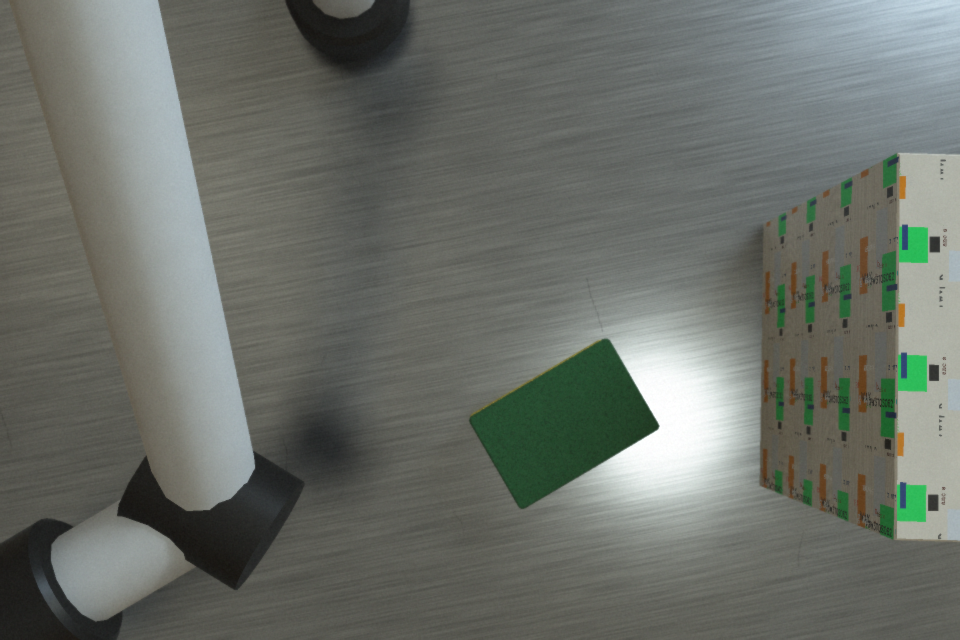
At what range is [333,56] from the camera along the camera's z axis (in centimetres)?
65.6

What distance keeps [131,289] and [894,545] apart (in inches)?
19.28

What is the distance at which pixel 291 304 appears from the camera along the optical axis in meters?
0.653

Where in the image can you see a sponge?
(563, 422)

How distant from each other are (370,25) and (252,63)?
3.41 inches

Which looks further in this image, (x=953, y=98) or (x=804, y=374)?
(x=953, y=98)

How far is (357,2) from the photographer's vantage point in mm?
608

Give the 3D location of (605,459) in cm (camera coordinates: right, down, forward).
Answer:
(7.3, 8.1, 61.0)

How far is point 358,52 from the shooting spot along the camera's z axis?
2.115 ft

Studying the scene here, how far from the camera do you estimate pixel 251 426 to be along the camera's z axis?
649mm

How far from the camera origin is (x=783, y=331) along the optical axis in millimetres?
604

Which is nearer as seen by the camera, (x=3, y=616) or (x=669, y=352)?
(x=3, y=616)

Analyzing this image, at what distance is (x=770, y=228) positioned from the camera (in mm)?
638

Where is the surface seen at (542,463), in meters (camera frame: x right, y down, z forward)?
(0.036, 0.084, 0.610)

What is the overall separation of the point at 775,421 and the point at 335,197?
30.0 centimetres

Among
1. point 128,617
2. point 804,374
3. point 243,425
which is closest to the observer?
point 243,425

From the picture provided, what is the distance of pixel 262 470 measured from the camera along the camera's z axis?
0.465m

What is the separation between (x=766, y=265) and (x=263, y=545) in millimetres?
351
